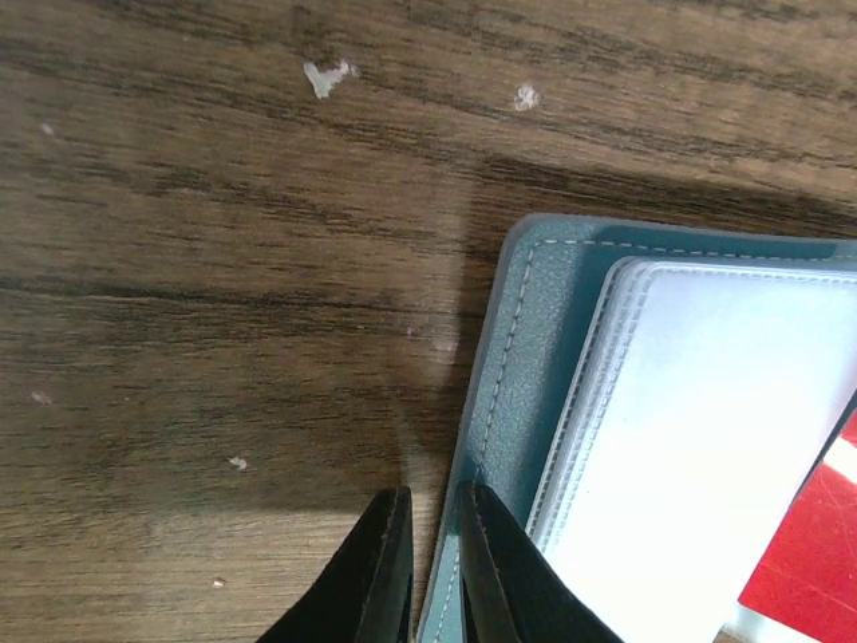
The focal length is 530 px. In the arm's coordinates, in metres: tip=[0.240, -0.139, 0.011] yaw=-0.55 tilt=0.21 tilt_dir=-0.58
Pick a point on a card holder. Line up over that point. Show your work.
Card holder: pixel (557, 257)
Spot straight below the gripper: (430, 494)
Offset right in the image ≈ 0.019 m
Offset up in the image ≈ 0.048 m
Image right, in the arm's axes = (cos(yaw), sin(yaw)) = (cos(-0.55), sin(-0.55)) = (0.853, -0.523)
Image up, in the arm's axes = (-sin(yaw), cos(yaw)) = (0.523, 0.853)
Move = offset right × image right + offset up × image up = 0.019 × (0.853, -0.523) + 0.048 × (0.523, 0.853) = (0.041, 0.031) m
Target = tip + move = (0.240, -0.139) + (0.041, 0.031) = (0.281, -0.108) m
Distance to move = √(0.041² + 0.031²) = 0.051 m
Lined up already (within 0.02 m)? 0.051 ≥ 0.02, so no
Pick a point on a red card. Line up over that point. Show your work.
Red card: pixel (801, 586)
Spot straight below the gripper: (430, 494)
Offset right in the image ≈ 0.076 m
Offset up in the image ≈ -0.027 m
Image right, in the arm's axes = (cos(yaw), sin(yaw)) = (cos(-0.55), sin(-0.55)) = (0.853, -0.523)
Image up, in the arm's axes = (-sin(yaw), cos(yaw)) = (0.523, 0.853)
Move = offset right × image right + offset up × image up = 0.076 × (0.853, -0.523) + (-0.027) × (0.523, 0.853) = (0.051, -0.063) m
Target = tip + move = (0.240, -0.139) + (0.051, -0.063) = (0.291, -0.202) m
Distance to move = √(0.051² + (-0.063)²) = 0.081 m
Lined up already (within 0.02 m)? 0.081 ≥ 0.02, so no
